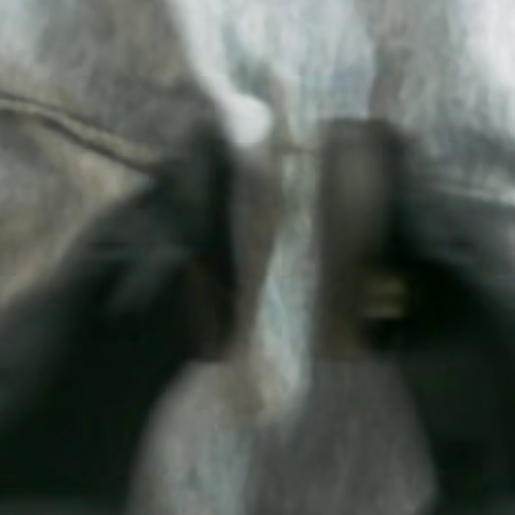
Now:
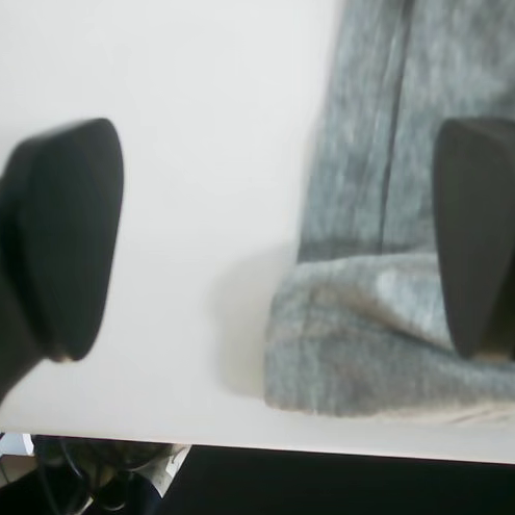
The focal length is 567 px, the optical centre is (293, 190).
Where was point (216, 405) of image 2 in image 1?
out of view
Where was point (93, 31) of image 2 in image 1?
out of view
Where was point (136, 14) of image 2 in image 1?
out of view
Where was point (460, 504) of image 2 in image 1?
out of view
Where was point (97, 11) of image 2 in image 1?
out of view
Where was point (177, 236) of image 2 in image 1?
out of view
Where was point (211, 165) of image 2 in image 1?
out of view
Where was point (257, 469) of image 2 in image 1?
out of view
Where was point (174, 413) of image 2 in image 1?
out of view
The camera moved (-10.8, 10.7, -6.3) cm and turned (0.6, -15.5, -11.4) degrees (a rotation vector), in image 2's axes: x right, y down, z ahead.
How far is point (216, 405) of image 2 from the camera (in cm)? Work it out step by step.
In image 1: out of view, so can't triangulate
Estimated depth: about 24.2 cm
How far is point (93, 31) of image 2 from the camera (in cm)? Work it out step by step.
In image 1: out of view, so can't triangulate
Estimated depth: about 23.7 cm
